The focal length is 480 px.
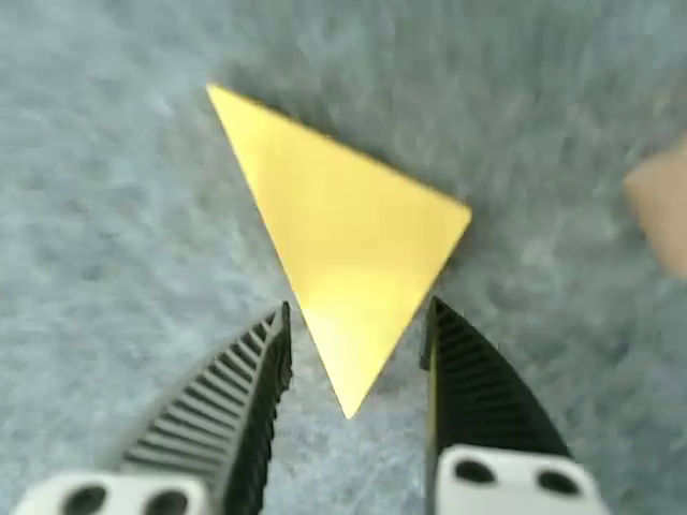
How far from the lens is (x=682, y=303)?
5.45 inches

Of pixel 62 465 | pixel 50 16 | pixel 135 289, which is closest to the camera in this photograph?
pixel 50 16

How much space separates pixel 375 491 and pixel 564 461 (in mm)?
102

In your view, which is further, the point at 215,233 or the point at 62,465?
the point at 62,465

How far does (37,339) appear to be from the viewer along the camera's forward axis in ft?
0.480

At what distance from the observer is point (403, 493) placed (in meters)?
0.163

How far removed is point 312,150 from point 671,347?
0.391 ft

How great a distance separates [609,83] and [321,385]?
4.46 inches

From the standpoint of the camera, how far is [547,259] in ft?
0.442

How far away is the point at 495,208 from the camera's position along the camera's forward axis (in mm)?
130

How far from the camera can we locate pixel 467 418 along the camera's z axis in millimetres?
87

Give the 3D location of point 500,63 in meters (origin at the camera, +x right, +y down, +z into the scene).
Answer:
(0.038, -0.047, 0.117)

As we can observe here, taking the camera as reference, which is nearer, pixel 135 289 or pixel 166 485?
pixel 166 485

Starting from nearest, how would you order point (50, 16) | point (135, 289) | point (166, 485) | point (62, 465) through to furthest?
point (166, 485) → point (50, 16) → point (135, 289) → point (62, 465)

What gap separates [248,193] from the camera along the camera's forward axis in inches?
5.11

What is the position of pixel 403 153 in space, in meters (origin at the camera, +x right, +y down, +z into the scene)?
(0.016, -0.027, 0.125)

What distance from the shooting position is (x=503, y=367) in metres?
0.101

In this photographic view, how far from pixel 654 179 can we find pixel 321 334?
96 mm

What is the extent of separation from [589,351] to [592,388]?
1.3cm

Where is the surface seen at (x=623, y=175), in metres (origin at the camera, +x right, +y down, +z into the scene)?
(0.073, -0.022, 0.126)

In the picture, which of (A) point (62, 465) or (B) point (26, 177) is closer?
(B) point (26, 177)

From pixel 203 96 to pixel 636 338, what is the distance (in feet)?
0.452

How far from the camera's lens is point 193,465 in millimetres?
77
